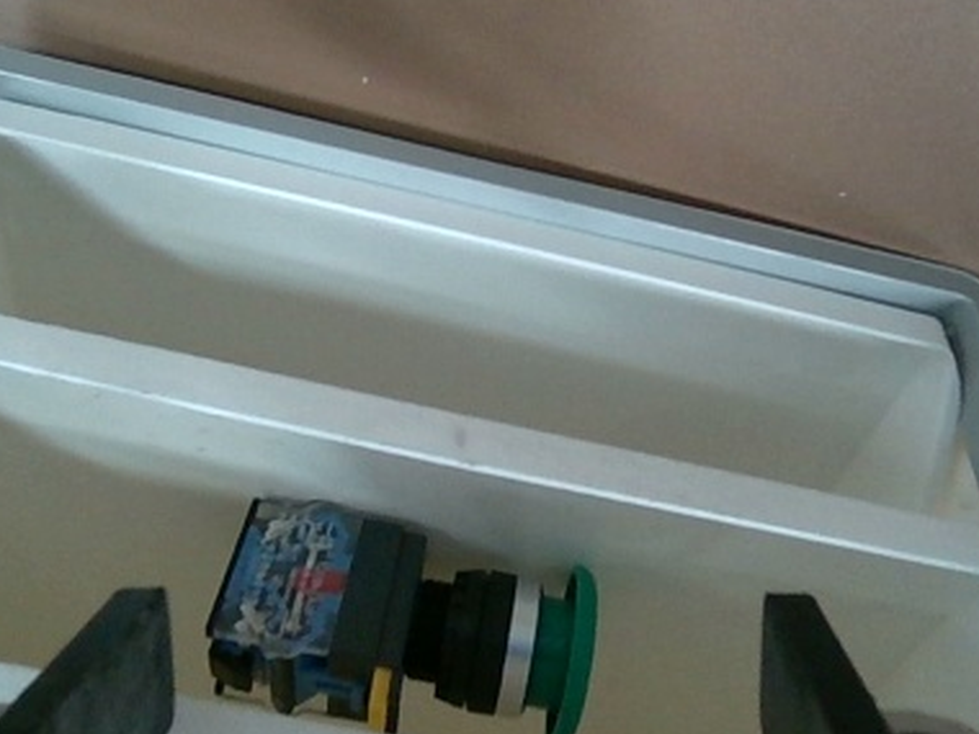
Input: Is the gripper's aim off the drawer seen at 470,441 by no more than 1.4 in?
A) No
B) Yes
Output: B) Yes
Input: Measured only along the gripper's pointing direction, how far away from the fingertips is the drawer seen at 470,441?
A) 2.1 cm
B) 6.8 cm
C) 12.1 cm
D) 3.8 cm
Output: D) 3.8 cm
